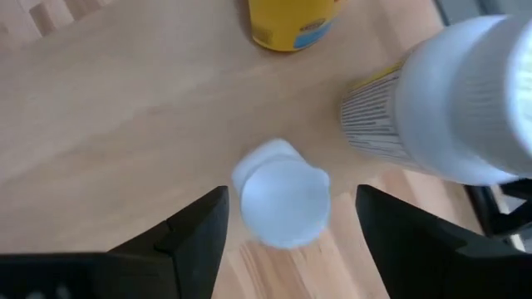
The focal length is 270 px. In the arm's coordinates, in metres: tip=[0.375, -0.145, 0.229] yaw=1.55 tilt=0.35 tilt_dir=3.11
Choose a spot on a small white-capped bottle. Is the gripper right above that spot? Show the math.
Small white-capped bottle: pixel (283, 199)
Spot straight below the gripper: (296, 194)
Error right in the image: about -0.005 m
Error up in the image: about -0.002 m
Image right, in the arm's axes = (cos(yaw), sin(yaw)) = (cos(1.55), sin(1.55)) = (0.021, 1.000)
Image up, in the arm's axes = (-sin(yaw), cos(yaw)) = (-1.000, 0.021)
Move = error right * image right + error up * image up = -0.005 * (0.021, 1.000) + (-0.002) * (-1.000, 0.021) = (0.002, -0.005) m
New position = tip + move = (0.375, -0.145) + (0.002, -0.005) = (0.377, -0.150) m
Length of the move = sqrt(0.002^2 + (-0.005)^2) = 0.005 m
Lined up (within 0.02 m)? 0.005 < 0.02, so yes
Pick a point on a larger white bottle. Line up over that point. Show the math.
Larger white bottle: pixel (465, 100)
Spot straight below the gripper: (296, 194)
Error right in the image: about 0.049 m
Error up in the image: about 0.034 m
Image right, in the arm's axes = (cos(yaw), sin(yaw)) = (cos(1.55), sin(1.55)) = (0.021, 1.000)
Image up, in the arm's axes = (-sin(yaw), cos(yaw)) = (-1.000, 0.021)
Move = error right * image right + error up * image up = 0.049 * (0.021, 1.000) + 0.034 * (-1.000, 0.021) = (-0.033, 0.050) m
New position = tip + move = (0.375, -0.145) + (-0.033, 0.050) = (0.342, -0.095) m
Length of the move = sqrt((-0.033)^2 + 0.050^2) = 0.060 m
Already lined up (within 0.02 m)? 0.060 >= 0.02, so no
